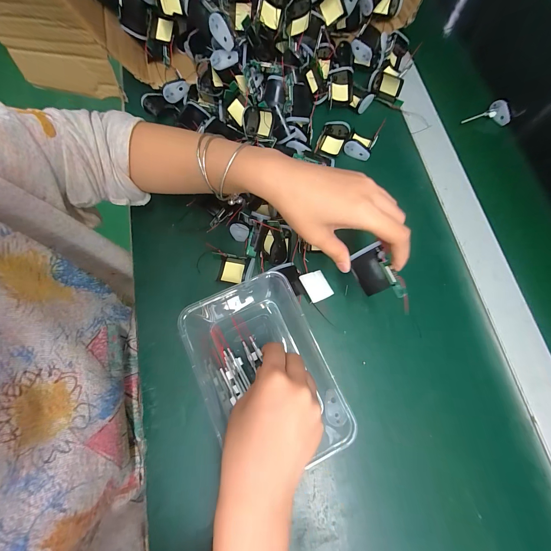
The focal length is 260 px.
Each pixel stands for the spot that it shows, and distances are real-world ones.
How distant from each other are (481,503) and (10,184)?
0.49m

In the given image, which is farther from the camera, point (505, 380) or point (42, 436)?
point (505, 380)

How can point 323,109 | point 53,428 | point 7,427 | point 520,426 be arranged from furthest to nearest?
point 323,109 > point 520,426 > point 53,428 > point 7,427

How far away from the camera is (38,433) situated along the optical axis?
17.7 cm

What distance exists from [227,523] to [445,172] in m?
0.43

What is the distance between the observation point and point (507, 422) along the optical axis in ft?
0.89

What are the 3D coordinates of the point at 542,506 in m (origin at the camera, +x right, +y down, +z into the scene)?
(0.252, 0.218, 0.250)

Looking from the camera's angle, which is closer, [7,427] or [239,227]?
[7,427]

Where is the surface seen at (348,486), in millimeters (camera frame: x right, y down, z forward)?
(72, 207, 259)

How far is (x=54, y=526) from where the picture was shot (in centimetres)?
16.4

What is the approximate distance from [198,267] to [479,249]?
1.116ft

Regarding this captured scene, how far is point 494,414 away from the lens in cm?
27.4

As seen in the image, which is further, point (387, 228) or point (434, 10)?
point (434, 10)

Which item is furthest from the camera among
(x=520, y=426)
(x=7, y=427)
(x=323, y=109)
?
(x=323, y=109)

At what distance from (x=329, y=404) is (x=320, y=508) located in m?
0.09

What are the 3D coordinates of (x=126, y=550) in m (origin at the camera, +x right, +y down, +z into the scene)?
(-0.127, 0.235, 0.226)

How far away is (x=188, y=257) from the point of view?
32.2cm

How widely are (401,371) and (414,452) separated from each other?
77 mm

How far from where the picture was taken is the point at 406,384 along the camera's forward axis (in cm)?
28.4

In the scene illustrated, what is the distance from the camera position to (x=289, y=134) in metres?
0.33

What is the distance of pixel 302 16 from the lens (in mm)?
328

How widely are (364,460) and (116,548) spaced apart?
0.756ft

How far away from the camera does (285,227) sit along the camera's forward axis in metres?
0.31
